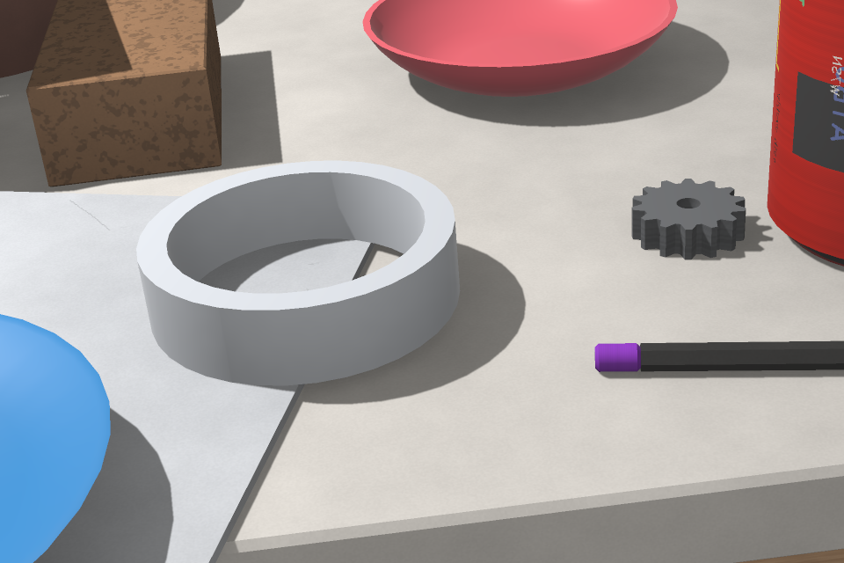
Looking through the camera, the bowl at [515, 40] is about 58.1 cm away.
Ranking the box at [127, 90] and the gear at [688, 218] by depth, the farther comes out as the box.
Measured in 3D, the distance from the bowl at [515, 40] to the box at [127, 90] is 18.3 cm.
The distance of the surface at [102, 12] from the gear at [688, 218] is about 26.7 cm.
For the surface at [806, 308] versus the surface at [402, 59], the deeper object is the surface at [402, 59].
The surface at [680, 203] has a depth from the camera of 42.5 cm.
